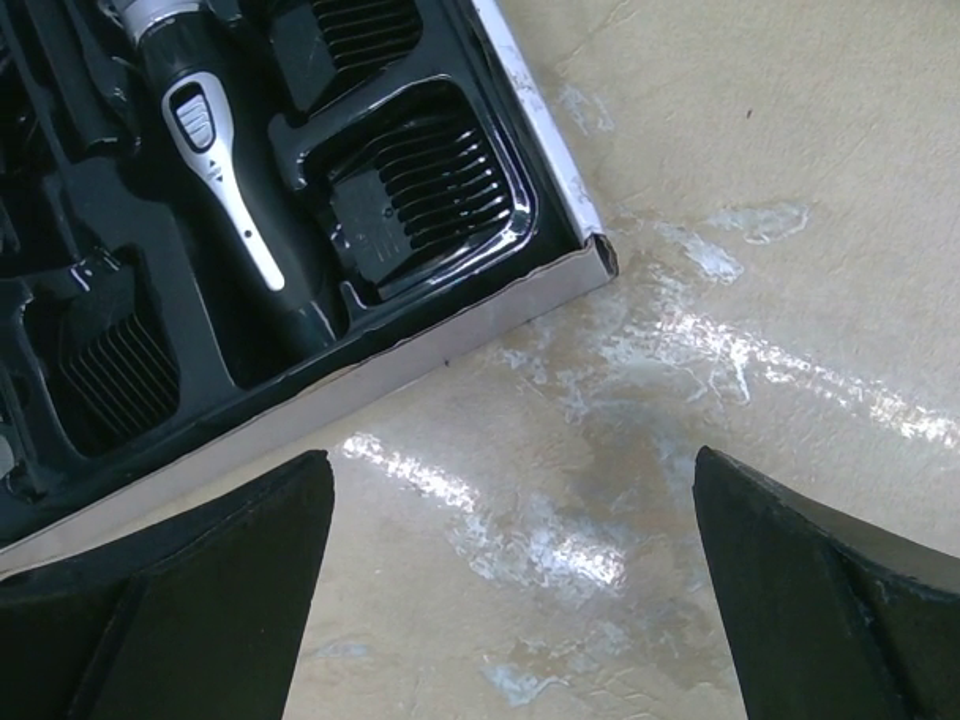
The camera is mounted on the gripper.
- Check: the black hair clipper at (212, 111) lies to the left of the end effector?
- yes
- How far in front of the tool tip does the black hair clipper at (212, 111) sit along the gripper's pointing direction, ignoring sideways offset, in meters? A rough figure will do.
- About 0.12 meters along the axis.
